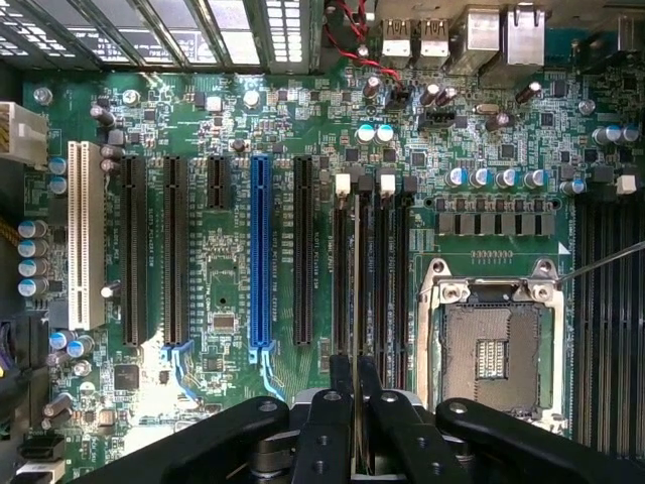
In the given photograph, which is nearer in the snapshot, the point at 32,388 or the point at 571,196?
the point at 32,388

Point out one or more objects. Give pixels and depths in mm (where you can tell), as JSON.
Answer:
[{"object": "ram", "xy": [357, 301]}, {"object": "empty processor socket", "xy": [491, 344], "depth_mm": 200}]

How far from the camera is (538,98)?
20.1cm

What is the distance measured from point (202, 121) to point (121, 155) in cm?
4.2

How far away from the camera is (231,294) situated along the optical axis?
0.196 metres

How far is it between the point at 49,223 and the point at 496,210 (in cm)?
22.0

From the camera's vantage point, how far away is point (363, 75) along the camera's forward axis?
0.646ft

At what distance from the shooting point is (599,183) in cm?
20.0

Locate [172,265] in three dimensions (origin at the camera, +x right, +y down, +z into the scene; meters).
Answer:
(-0.072, 0.009, 0.192)

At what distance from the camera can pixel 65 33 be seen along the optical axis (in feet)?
0.522

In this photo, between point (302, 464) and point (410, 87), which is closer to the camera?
point (302, 464)

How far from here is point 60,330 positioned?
7.48 inches

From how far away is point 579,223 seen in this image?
0.657 feet

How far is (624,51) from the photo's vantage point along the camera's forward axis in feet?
0.587

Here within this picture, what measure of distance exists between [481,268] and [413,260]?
0.115 feet

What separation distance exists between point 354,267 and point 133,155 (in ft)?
0.382

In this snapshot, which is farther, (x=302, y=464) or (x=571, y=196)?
(x=571, y=196)

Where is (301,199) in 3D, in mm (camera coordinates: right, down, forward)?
(-10, -23, 192)
